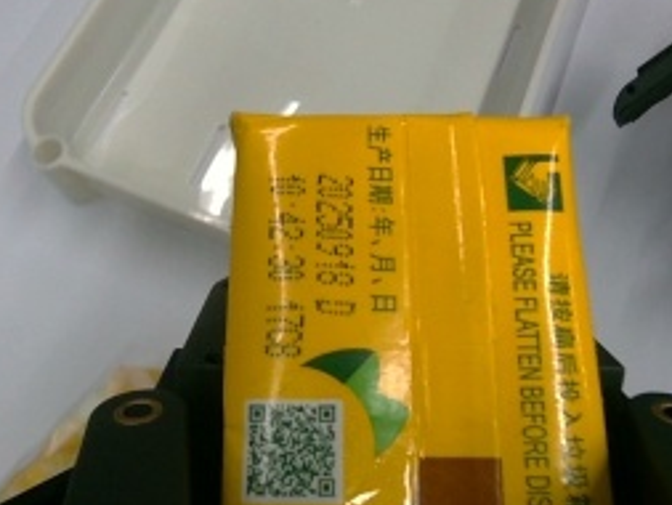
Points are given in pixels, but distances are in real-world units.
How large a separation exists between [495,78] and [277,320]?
27.3cm

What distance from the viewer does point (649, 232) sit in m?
0.278

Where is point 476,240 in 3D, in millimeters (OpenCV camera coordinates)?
(17, -1, 71)

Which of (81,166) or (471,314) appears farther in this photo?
(81,166)

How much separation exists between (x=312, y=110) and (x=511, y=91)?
3.86 inches

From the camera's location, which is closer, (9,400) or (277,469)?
(277,469)

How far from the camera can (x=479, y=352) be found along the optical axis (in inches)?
2.65

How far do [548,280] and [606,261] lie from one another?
225 millimetres

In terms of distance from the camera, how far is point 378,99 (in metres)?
0.304

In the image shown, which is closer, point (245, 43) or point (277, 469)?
point (277, 469)

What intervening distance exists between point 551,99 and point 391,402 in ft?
0.908

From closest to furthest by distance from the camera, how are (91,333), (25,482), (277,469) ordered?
1. (277,469)
2. (25,482)
3. (91,333)

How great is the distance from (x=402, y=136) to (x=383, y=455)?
0.039 meters

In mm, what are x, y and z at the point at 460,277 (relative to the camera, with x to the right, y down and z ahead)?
(15, 3, 70)

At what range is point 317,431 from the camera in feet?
0.208

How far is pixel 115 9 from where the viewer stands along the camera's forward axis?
0.952ft

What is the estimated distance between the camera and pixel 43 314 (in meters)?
0.256

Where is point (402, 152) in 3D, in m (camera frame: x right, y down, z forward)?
(0.008, -0.012, 0.074)

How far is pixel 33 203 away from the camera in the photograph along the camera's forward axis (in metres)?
0.275

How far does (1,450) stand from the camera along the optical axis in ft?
0.770

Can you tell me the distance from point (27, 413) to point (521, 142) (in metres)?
0.242

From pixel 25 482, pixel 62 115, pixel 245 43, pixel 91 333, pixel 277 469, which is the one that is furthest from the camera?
pixel 245 43

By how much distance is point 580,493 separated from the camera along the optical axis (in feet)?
0.209
